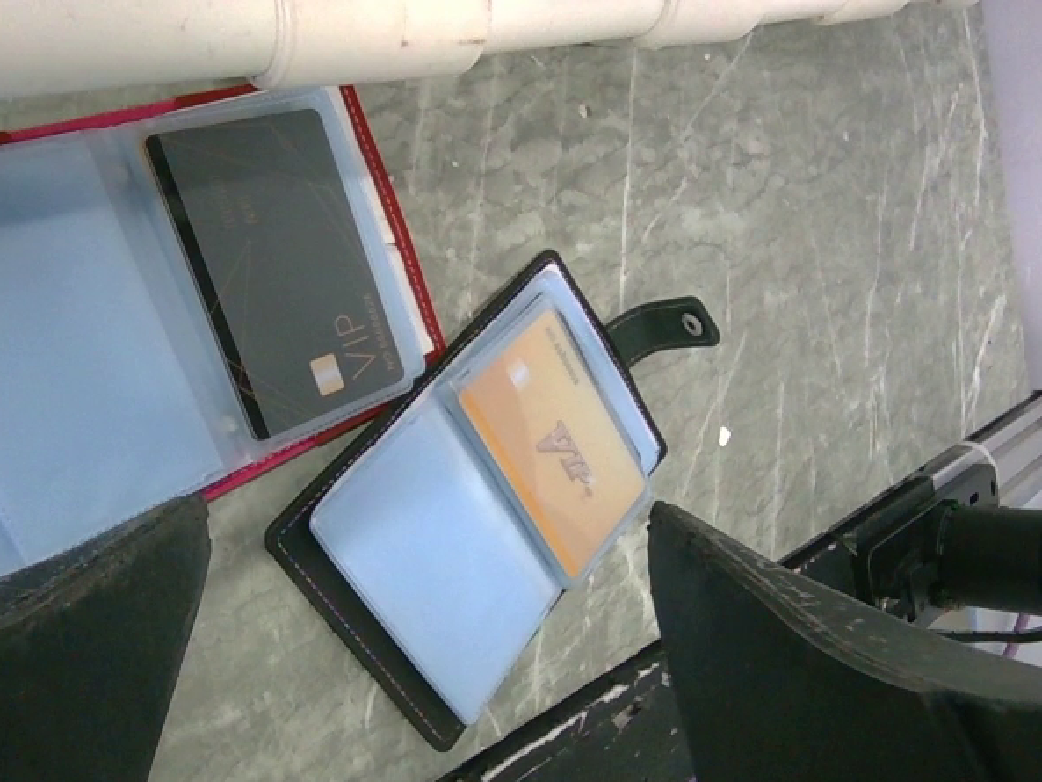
Give the true size of the dark card at (x=248, y=174) along its longest axis. Measure in centimetres.
=> It comes to about 8.5 cm.
Work out how far the card holder at (x=410, y=545) is from the camera's viewpoint. Measure in centimetres.
=> The camera is 24.2 cm from the card holder at (x=410, y=545).
Let me check the distance from the card holder at (x=410, y=545) to the dark card at (x=248, y=174). Measure in centimetres.
=> approx 12.0 cm
